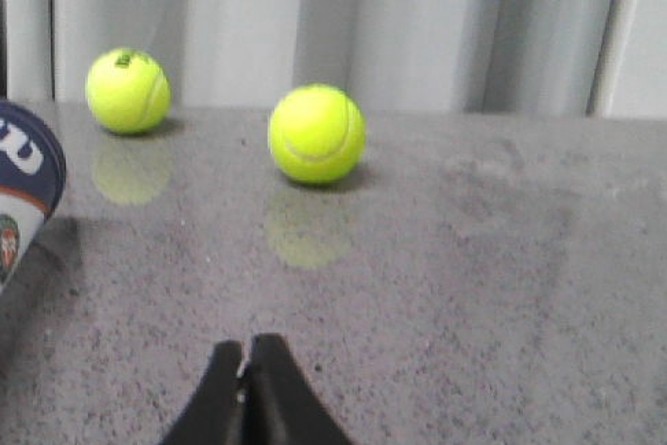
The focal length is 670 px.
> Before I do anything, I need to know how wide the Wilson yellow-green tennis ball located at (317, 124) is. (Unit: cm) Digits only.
6.5
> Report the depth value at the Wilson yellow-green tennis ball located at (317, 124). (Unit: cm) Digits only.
44.0
